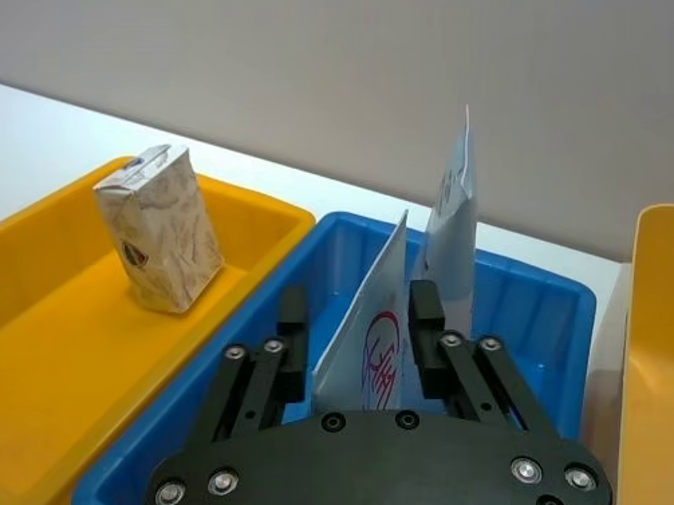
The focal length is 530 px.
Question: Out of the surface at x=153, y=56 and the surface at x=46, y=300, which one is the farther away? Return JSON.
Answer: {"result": "surface at x=153, y=56"}

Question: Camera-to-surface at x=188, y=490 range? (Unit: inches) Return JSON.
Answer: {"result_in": 4.1}

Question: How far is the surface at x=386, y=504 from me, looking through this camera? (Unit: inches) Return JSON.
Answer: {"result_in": 3.9}

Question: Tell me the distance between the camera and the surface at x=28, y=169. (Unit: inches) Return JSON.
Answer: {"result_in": 19.8}

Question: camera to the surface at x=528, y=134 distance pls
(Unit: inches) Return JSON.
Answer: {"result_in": 15.7}

